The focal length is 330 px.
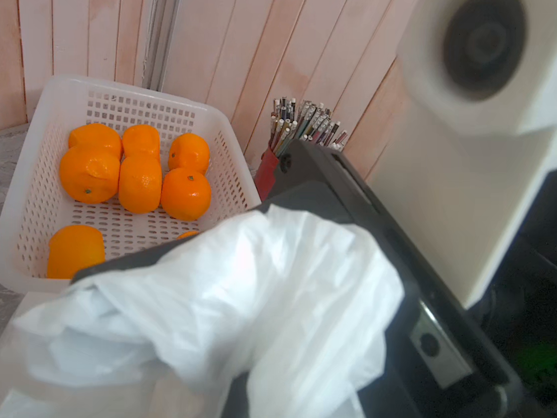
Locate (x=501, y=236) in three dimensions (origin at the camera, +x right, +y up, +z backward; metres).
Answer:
(0.053, -0.006, -0.084)

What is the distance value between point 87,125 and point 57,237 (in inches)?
8.00

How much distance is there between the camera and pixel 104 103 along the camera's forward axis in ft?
1.582

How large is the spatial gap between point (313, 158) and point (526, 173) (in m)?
0.070

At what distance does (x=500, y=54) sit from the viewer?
0.069m

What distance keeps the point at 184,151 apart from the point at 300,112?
0.186m

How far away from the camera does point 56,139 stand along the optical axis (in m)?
0.402

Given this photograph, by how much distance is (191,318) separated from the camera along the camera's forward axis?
0.072 metres

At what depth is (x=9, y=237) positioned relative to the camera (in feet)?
0.865

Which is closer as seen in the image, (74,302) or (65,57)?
(74,302)

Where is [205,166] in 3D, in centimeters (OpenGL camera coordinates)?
(-11.7, 6.4, -52.1)

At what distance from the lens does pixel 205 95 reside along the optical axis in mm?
705

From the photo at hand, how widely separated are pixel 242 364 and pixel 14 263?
0.901 ft

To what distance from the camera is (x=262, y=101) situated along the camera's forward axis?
2.186ft

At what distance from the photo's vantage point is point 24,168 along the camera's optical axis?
1.027 feet

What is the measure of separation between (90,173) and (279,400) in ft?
1.349

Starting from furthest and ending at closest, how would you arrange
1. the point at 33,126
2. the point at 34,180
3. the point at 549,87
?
the point at 33,126 → the point at 34,180 → the point at 549,87

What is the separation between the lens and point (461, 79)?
0.249ft

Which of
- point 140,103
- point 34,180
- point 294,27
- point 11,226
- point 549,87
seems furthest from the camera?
point 294,27

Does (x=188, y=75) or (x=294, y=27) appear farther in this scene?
(x=188, y=75)

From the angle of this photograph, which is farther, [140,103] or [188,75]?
[188,75]

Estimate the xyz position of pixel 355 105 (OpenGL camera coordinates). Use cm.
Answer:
(13.7, 17.6, -60.8)

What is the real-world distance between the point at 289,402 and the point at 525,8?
83 millimetres
